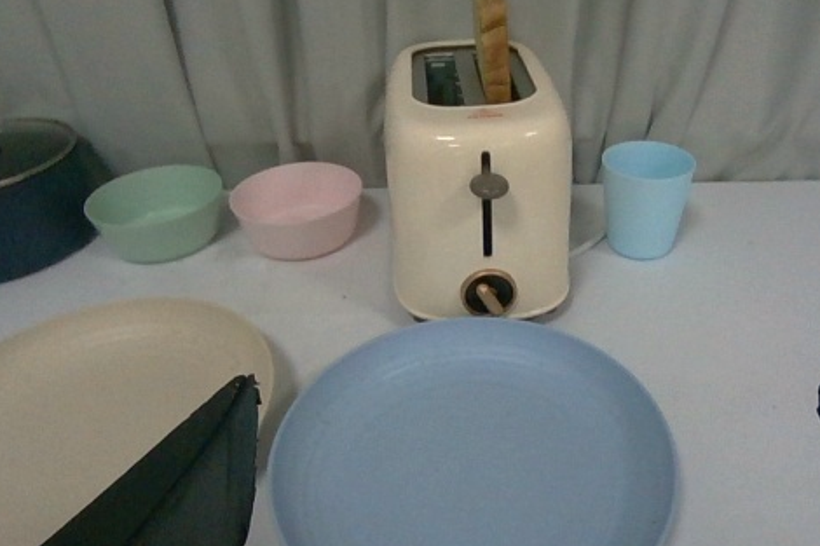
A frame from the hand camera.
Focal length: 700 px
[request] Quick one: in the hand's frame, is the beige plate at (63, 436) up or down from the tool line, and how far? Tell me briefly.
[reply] It's 263 mm down in the gripper's frame.
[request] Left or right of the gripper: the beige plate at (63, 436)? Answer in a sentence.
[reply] To bring the tool in line with the beige plate at (63, 436), nudge it left.
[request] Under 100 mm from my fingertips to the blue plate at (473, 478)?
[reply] no
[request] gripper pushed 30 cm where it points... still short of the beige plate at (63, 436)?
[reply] no
